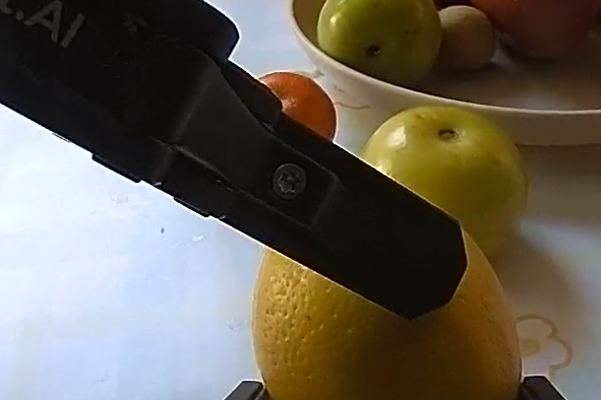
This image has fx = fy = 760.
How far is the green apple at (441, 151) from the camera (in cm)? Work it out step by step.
Real size ≈ 4.4 cm
Opposite edges: (394, 114), (522, 214)
Size in the image = √((522 − 394)² + (214 − 114)²) = 162 px
Distance from the camera = focal length × real size / size in the image = 760 × 4.4 / 162 = 20.6 cm
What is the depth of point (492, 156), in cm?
19.9
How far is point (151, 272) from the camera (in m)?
0.222
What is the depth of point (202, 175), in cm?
9.4
